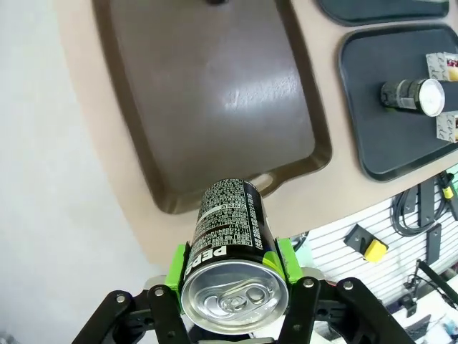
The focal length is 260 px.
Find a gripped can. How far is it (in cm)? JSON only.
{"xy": [234, 292], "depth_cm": 11.5}
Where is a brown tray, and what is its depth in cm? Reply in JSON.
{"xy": [213, 86], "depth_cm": 36.8}
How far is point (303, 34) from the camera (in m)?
0.324
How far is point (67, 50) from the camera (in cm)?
34.1
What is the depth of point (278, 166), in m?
0.406
